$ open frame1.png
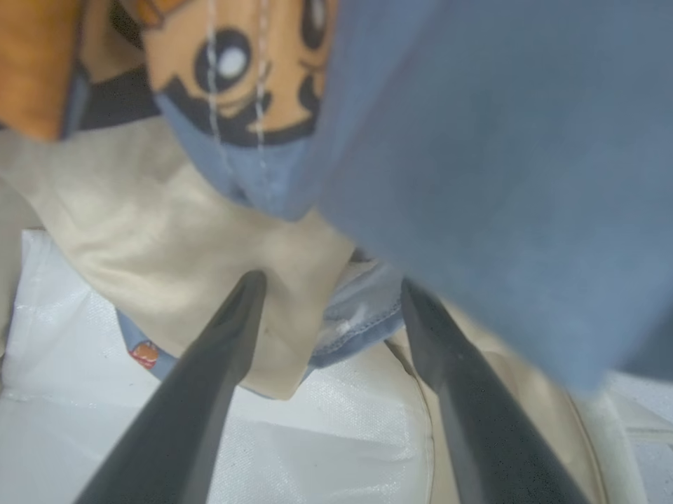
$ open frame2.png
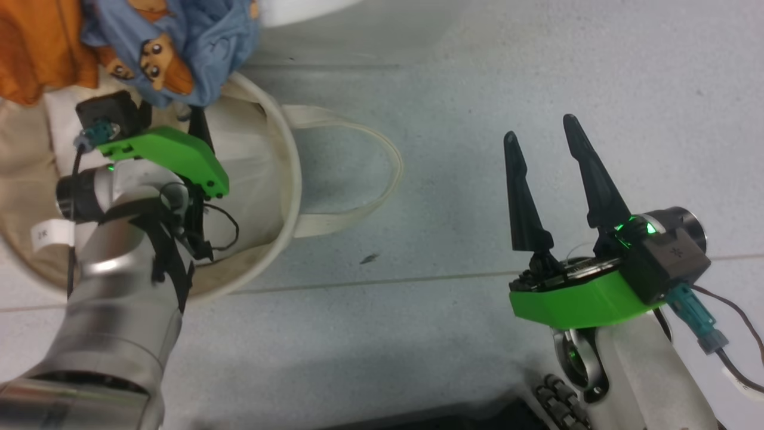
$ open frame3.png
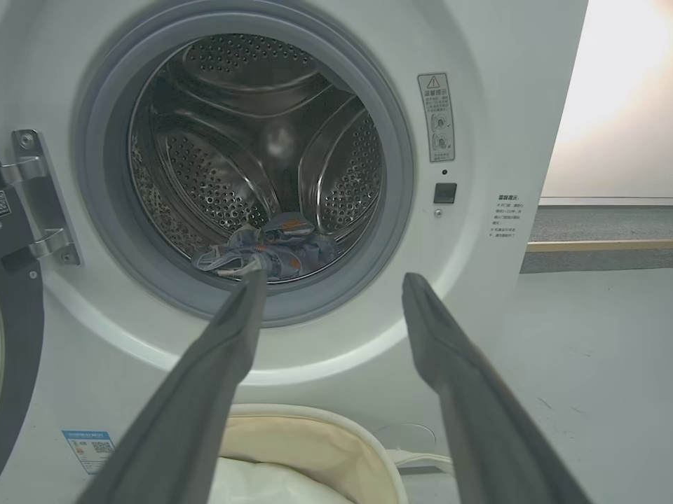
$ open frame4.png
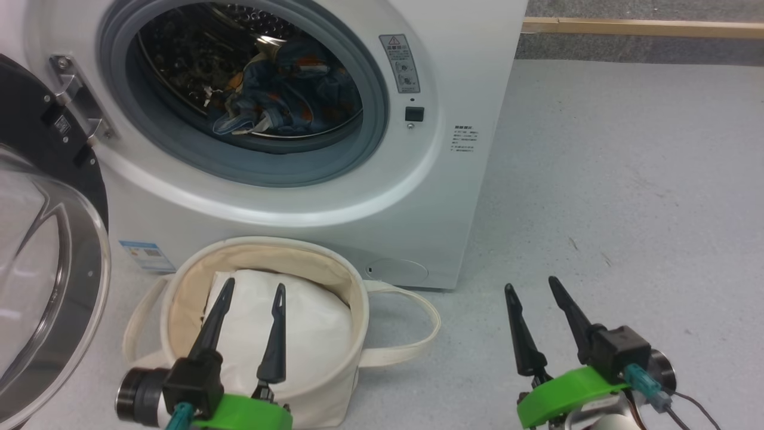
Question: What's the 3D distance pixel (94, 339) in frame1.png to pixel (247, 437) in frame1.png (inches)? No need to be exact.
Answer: about 5 inches

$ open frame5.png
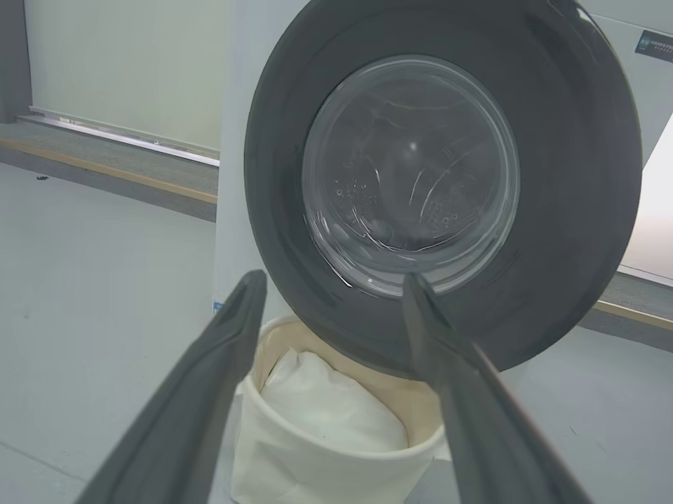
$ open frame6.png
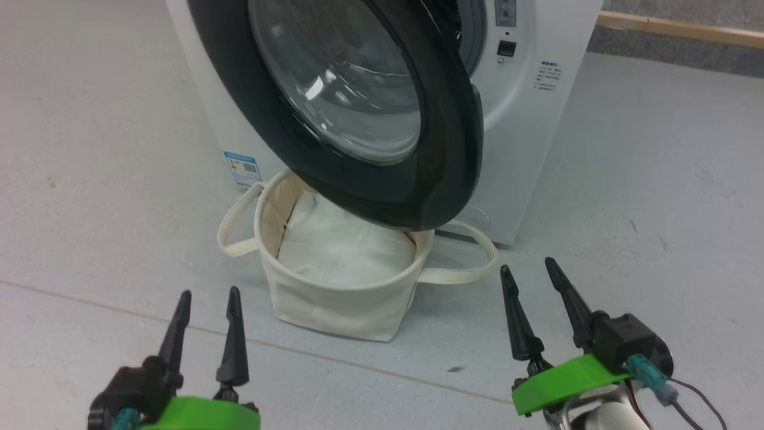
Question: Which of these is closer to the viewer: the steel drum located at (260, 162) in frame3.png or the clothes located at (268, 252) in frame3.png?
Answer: the clothes

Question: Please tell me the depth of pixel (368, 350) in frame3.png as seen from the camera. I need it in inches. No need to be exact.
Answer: about 17 inches

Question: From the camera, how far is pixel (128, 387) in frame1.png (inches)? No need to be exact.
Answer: about 9 inches

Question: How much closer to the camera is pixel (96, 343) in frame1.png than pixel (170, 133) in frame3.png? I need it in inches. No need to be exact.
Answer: 17 inches

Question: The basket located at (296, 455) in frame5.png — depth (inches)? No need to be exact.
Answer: about 17 inches

